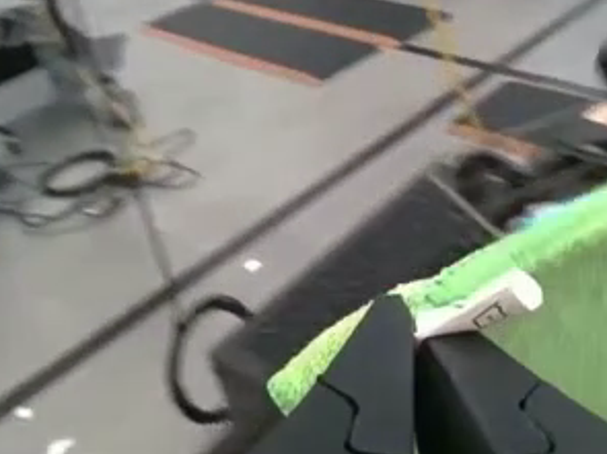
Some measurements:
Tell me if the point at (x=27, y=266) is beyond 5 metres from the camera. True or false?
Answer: false
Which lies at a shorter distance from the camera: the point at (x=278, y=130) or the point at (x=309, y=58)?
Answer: point at (x=278, y=130)
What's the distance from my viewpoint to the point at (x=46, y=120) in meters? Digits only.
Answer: 3.11
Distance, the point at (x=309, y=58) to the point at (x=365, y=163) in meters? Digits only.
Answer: 0.97
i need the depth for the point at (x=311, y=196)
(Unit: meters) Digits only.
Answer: 2.32
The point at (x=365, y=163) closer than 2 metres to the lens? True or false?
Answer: false
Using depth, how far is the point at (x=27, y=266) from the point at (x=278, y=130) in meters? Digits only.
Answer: 1.07
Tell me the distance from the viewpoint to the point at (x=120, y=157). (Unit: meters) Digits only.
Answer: 2.73
